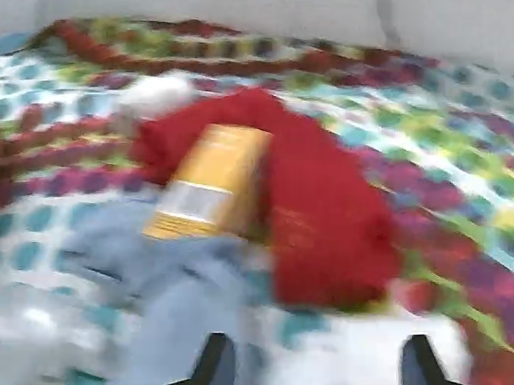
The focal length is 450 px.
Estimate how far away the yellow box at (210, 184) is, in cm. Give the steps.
Physical size ≈ 4.5 cm
Opposite edges: (172, 177), (258, 193)
Size in the image = √((258 − 172)² + (193 − 177)²) = 87 px
Depth = focal length × physical size ÷ size in the image = 450 × 4.5 ÷ 87 = 23.3 cm
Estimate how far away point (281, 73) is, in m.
0.382
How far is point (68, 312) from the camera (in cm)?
18.7
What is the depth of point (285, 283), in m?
0.216
